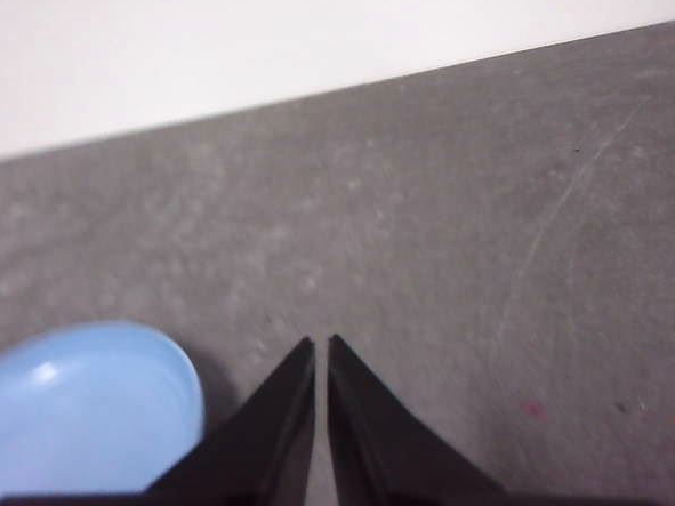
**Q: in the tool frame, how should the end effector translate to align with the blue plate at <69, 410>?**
14.9 cm left / 13.9 cm down

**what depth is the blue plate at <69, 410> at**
30.8 cm

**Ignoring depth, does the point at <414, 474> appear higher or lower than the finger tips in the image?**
lower

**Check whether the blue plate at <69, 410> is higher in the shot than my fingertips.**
no

